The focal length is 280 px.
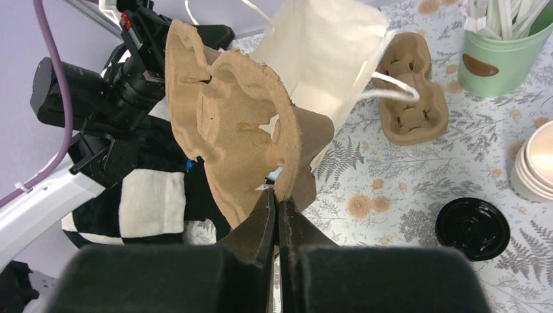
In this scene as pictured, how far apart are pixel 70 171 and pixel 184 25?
10.59 inches

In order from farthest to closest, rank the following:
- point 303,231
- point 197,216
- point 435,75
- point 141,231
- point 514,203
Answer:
point 197,216 → point 141,231 → point 435,75 → point 514,203 → point 303,231

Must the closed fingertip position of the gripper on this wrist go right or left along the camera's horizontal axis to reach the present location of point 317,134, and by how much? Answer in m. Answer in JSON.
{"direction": "right", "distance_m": 0.020}

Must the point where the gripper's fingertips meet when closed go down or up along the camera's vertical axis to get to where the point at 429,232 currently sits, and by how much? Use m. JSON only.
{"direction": "down", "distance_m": 0.107}

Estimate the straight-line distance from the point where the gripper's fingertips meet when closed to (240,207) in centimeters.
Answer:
3.9

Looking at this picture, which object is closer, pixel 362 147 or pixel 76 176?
pixel 76 176

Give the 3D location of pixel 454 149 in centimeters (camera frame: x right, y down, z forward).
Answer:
(31.4, -1.9, 50.2)

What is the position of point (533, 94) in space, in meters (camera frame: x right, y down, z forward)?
(0.430, -0.110, 0.471)

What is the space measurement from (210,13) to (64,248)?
2.559ft

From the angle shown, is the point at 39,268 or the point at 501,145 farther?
the point at 39,268

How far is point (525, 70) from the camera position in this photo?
0.433 meters

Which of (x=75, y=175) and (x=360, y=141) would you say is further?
(x=360, y=141)

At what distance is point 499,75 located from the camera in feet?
1.431

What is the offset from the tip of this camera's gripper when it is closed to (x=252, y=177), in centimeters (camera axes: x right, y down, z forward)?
(-1.8, -0.6, 5.2)

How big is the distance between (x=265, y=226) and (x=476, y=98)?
56.9 centimetres

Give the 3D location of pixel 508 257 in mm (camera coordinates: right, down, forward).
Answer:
(351, 150, 427)

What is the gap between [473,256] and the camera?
0.407 m

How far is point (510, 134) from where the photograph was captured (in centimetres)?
47.0

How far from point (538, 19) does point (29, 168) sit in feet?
3.505

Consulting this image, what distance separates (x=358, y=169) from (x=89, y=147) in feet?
1.503

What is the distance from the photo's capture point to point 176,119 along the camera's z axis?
0.812 ft

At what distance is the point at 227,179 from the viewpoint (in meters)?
0.202

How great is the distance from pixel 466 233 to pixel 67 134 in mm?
556

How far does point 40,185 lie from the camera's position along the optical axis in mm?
350

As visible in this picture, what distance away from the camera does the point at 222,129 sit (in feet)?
0.639

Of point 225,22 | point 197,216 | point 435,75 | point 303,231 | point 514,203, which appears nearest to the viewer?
point 303,231

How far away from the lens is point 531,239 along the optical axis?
1.382ft
